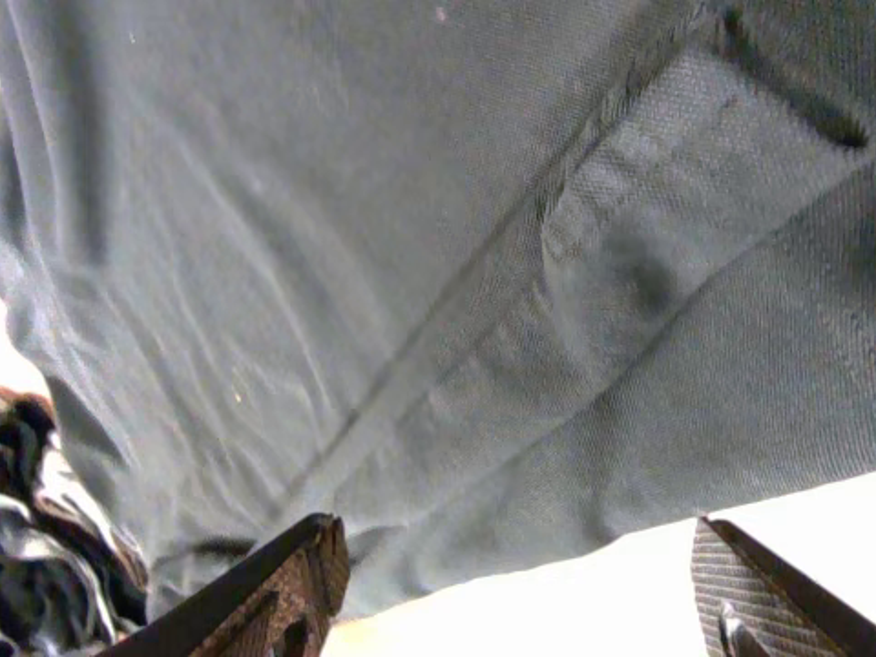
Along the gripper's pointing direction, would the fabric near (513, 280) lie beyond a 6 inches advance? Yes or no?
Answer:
no
